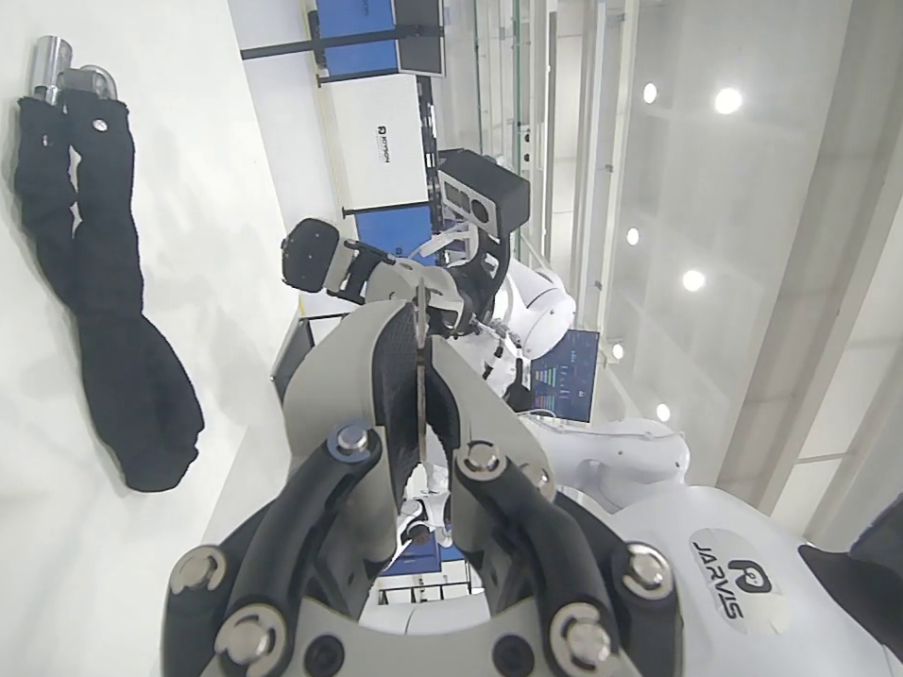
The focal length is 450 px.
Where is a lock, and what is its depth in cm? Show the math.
Position in the image: (96, 274)
Edges: (42, 38), (152, 492)
Size in pixels = √((152 − 42)² + (492 − 38)²) = 467 px
True size ≈ 28.4 cm
Depth = focal length × true size ÷ size in pixels = 450 × 28.4 ÷ 467 = 27.4 cm
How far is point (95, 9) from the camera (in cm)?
30.5
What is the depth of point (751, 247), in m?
3.71
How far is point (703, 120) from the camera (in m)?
3.91
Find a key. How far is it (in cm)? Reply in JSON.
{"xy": [420, 390], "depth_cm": 12.4}
